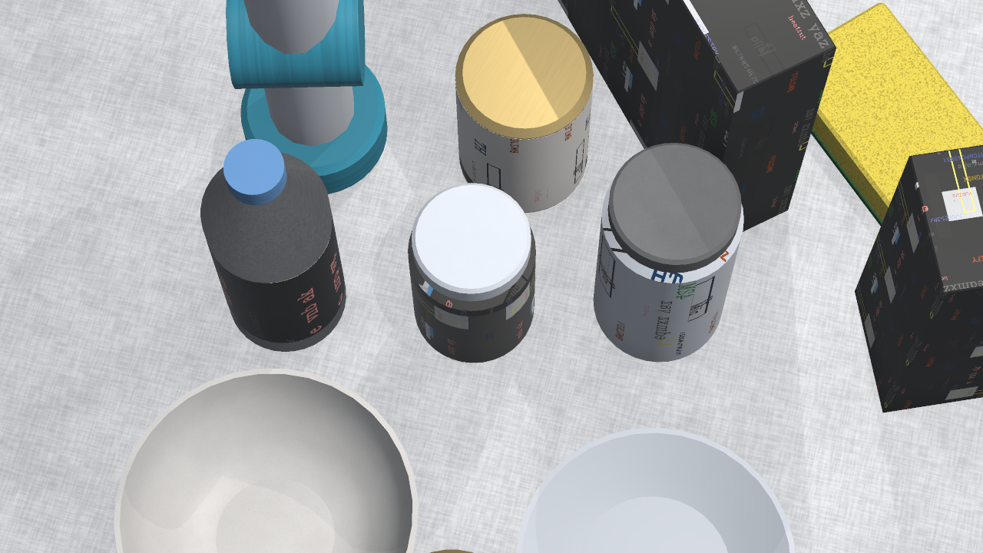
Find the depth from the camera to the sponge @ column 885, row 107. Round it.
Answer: 1.3 m
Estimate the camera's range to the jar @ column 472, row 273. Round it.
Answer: 1.2 m
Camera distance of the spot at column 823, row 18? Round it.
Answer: 1.3 m
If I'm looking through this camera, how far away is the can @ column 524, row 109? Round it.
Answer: 1.2 m
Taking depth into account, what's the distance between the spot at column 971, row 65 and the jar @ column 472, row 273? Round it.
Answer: 0.4 m
